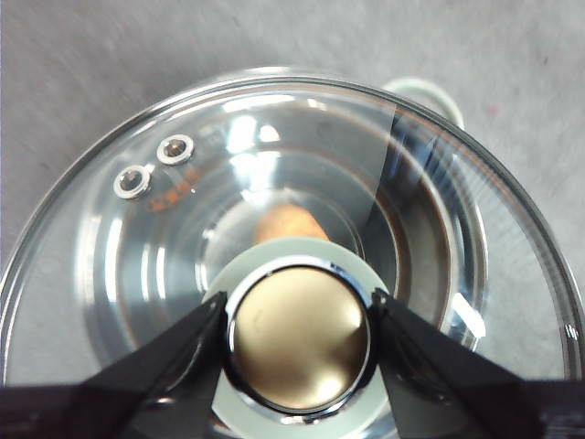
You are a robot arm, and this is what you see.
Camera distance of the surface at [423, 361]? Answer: About 0.079 meters.
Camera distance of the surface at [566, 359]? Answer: About 0.162 meters.
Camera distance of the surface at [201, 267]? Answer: About 0.308 meters.
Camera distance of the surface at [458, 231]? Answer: About 0.236 meters.
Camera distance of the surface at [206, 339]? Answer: About 0.094 meters.
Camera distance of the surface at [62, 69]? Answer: About 0.388 meters.
